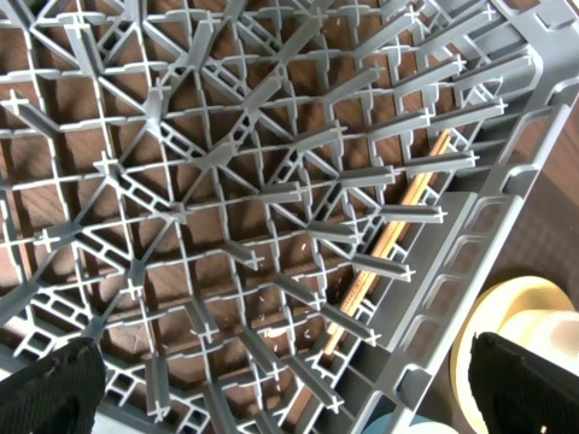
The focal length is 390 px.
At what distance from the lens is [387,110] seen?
1.231ft

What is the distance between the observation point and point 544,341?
0.391 meters

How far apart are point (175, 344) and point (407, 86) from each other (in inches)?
11.74

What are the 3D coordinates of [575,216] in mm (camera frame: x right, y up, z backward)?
(349, 1, -481)

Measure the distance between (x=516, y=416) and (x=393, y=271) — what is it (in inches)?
9.46

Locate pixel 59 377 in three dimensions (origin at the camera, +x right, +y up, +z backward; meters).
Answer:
(-0.045, -0.032, -0.076)

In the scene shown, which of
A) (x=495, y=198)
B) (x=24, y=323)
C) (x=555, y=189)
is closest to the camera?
(x=24, y=323)

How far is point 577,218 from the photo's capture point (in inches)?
18.97

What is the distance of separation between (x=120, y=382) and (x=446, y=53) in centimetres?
41.8

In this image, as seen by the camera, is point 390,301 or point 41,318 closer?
point 41,318

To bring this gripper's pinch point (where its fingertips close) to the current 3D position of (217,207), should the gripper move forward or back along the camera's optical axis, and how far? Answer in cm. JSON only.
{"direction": "forward", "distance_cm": 22.1}

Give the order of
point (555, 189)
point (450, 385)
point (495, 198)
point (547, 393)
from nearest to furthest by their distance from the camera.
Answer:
point (547, 393)
point (495, 198)
point (450, 385)
point (555, 189)

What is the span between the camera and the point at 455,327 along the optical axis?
0.295m

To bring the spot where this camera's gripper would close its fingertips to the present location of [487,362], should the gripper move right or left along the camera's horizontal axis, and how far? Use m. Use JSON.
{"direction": "right", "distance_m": 0.045}

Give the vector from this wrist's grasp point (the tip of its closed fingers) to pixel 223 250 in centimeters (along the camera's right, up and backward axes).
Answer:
(-4.9, 0.7, -21.7)

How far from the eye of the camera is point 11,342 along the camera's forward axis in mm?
268

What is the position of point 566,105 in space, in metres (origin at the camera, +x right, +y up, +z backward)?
(0.235, 0.095, -0.335)

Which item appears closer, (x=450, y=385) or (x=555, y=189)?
(x=450, y=385)

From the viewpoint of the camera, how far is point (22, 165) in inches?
10.54

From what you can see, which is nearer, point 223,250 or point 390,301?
point 223,250

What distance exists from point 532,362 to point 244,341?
264 millimetres

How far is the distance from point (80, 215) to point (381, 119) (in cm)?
27.3

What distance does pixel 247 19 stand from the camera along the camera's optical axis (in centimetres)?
31.6

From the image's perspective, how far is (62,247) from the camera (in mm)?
276

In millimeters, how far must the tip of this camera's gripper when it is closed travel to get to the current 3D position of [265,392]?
272

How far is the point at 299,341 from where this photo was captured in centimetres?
34.7

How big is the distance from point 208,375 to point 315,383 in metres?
0.087
